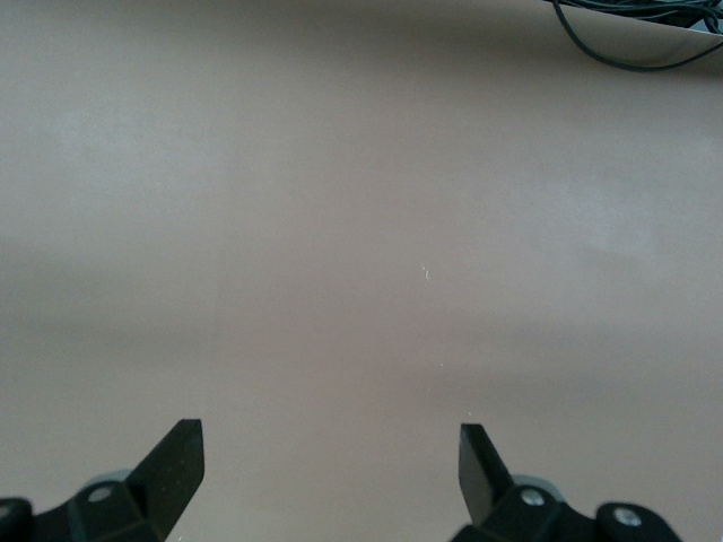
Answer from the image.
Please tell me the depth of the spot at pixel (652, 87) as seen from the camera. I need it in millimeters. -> 558 millimeters.
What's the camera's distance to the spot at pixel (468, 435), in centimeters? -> 13.7 centimeters.
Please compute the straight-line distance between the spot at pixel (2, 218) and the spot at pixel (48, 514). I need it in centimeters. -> 57.2 centimeters.
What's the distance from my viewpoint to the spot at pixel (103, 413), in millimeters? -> 558 millimeters.
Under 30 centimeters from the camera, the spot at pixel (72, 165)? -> No.
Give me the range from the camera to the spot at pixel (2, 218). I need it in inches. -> 20.8 inches.
